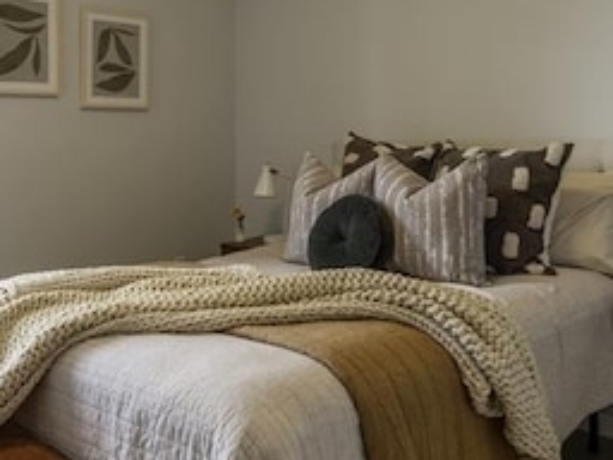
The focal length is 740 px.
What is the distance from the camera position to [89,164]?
3503mm

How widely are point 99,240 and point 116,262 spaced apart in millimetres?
144

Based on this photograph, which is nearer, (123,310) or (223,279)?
(123,310)

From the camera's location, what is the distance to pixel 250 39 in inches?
160

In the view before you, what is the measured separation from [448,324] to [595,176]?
1.22 m

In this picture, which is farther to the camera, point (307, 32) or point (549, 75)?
point (307, 32)

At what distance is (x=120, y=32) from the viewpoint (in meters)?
3.54

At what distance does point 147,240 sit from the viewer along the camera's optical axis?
3799 millimetres

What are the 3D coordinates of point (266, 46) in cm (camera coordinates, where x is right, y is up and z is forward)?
(-23, 101, 399)

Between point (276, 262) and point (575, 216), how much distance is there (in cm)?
108

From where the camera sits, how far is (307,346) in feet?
5.50

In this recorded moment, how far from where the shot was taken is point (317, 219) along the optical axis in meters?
2.68

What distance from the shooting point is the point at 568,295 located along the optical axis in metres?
2.38

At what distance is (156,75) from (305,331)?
7.73ft

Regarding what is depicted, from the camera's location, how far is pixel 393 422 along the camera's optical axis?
160 cm

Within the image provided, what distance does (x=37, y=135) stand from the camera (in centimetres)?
328

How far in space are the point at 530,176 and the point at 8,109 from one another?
2190 millimetres

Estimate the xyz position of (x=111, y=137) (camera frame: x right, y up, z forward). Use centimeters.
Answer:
(-98, 46, 359)

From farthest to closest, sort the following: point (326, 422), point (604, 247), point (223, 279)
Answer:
point (604, 247) → point (223, 279) → point (326, 422)

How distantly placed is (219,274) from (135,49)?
5.95 ft

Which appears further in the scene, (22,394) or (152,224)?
(152,224)

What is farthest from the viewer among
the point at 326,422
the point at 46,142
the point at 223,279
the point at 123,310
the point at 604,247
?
the point at 46,142

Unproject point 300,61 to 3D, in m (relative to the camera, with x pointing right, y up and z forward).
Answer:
(-0.04, 0.90, 3.85)
